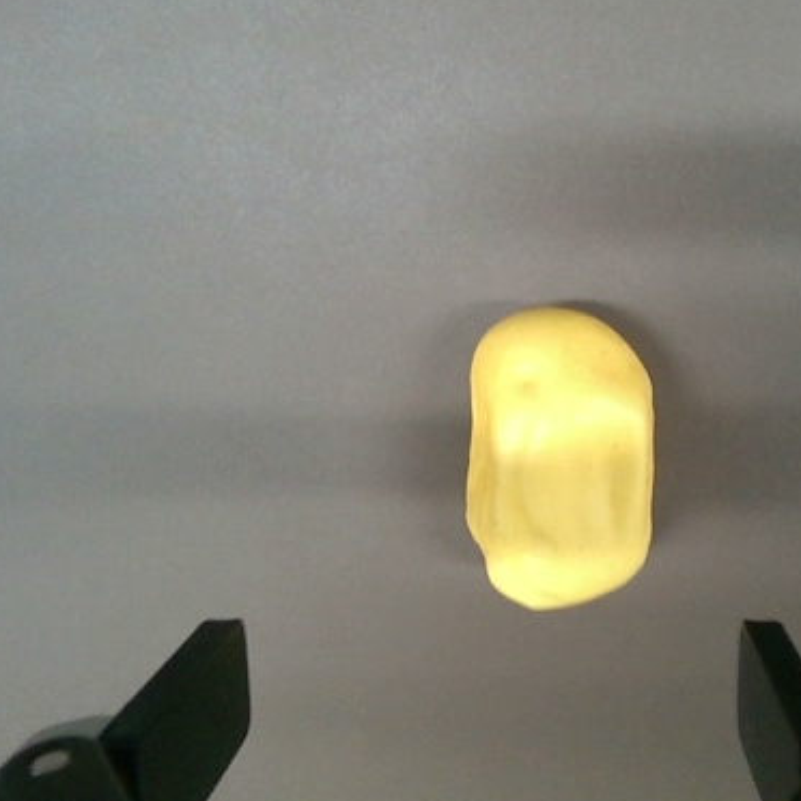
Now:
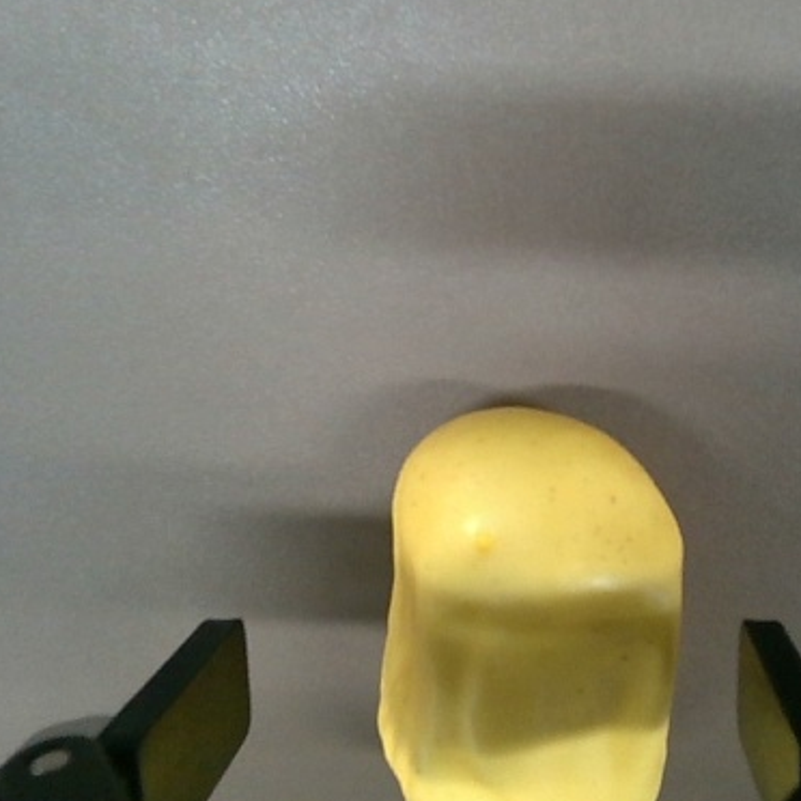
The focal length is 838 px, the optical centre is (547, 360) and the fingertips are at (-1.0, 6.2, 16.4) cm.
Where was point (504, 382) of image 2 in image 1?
[542, 299]
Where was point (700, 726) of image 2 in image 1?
[684, 542]
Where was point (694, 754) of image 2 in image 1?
[681, 563]
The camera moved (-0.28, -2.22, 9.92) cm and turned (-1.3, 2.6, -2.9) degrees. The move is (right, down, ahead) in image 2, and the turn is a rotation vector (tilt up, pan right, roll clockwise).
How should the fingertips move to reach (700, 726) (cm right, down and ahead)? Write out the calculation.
Same point in image 1: (684, 542)
Lens distortion: small
Corrected for the turn = (684, 542) rotated by (1.3, -2.6, 2.9) degrees = (636, 527)
Parallax in y = 527 - 726 = -199 px
Pixels from centre = 527 - 360 = 167 px
Depth = (focal length * move down - pixels from centre * move ahead) / parallax = (838 * (-2.22) - 167 * 9.92) / (-199) = (-1860.36 - 1656.64) / (-199) = -3517 / (-199) = 17.7 cm
Right of the camera = (x - centre x) * depth / focal length = (700 - 547) * 17.7 / 838 = 3.2 cm
Down from the camera = (y - centre y) * depth / focal length = (726 - 360) * 17.7 / 838 = 7.7 cm
From the fingertips = (right, down, depth) - fingertips = (3.2, 7.7, 17.7) - (-1.0, 6.2, 16.4) = (4.2, 1.5, 1.3) cm
Would closing now pinch that exact spot? maybe
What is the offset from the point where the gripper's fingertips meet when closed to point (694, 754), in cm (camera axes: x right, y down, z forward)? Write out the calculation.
Same point in image 1: (681, 563)
Lens distortion: small
Corrected for the turn = (681, 563) rotated by (1.3, -2.6, 2.9) degrees = (632, 547)
Parallax in y = 547 - 754 = -207 px
Pixels from centre = 547 - 360 = 187 px
Depth = (focal length * move down - pixels from centre * move ahead) / parallax = (838 * (-2.22) - 187 * 9.92) / (-207) = (-1860.36 - 1855.04) / (-207) = -3715.4 / (-207) = 17.9 cm
Right of the camera = (x - centre x) * depth / focal length = (694 - 547) * 17.9 / 838 = 3.1 cm
Down from the camera = (y - centre y) * depth / focal length = (754 - 360) * 17.9 / 838 = 8.4 cm
From the fingertips = (right, down, depth) - fingertips = (3.1, 8.4, 17.9) - (-1.0, 6.2, 16.4) = (4.1, 2.2, 1.5) cm
Would closing now pinch that exact spot? no
